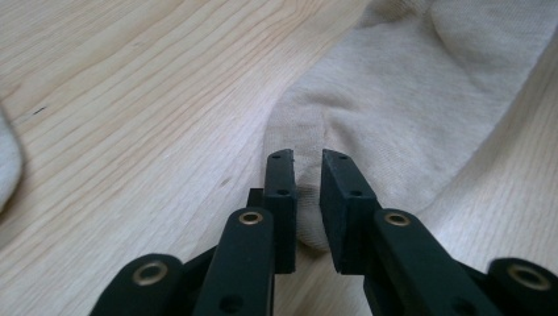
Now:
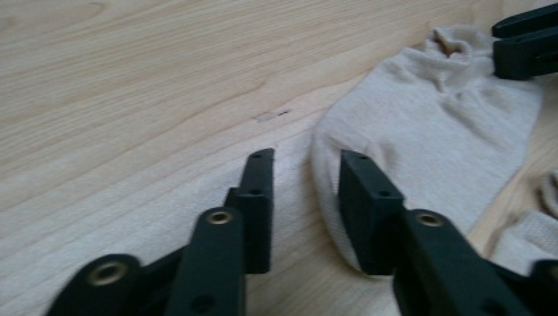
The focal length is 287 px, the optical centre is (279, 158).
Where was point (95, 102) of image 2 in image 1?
out of view
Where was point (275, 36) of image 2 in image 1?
[36, 30]
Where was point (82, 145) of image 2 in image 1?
out of view
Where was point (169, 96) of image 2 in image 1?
out of view
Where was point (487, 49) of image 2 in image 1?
out of view
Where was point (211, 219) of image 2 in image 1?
on the gripper
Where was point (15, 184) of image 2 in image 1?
out of view
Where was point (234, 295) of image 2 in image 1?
on the gripper
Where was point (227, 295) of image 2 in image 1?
on the gripper
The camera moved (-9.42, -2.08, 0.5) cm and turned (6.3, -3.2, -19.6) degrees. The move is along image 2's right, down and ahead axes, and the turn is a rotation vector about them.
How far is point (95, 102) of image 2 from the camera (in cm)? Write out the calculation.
Match in image 1: out of view, so can't triangulate
Depth ≈ 12.5 cm
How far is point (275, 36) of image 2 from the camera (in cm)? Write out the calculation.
Match in image 1: (36, 30)
Lens distortion: small
Corrected for the turn = (36, 30) rotated by (-6.3, 3.2, 19.6) degrees = (120, 6)
Disparity in x = 120 - 275 = -155 px
Pixels from centre = 120 - 279 = -159 px
Depth = (focal length * move right - pixels from centre * move ahead) / disparity = (287 * (-9.42) - (-159) * 0.5) / (-155) = (-2703.54 - (-79.5)) / (-155) = -2624.04 / (-155) = 16.9 cm
